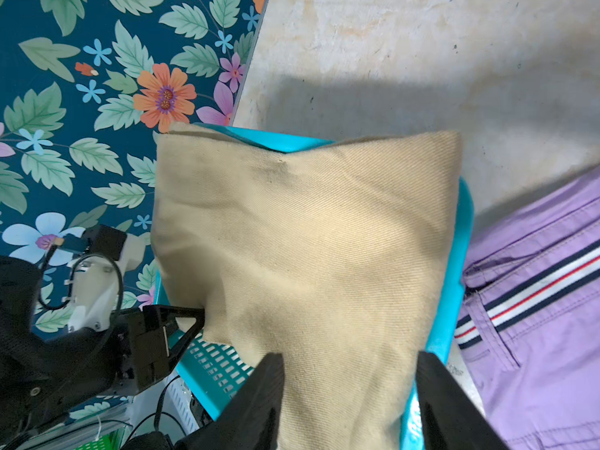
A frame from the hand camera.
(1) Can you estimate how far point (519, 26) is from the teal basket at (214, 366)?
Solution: ~41.9 centimeters
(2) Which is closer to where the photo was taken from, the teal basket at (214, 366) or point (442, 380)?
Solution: point (442, 380)
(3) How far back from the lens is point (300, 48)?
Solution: ~36.1 centimeters
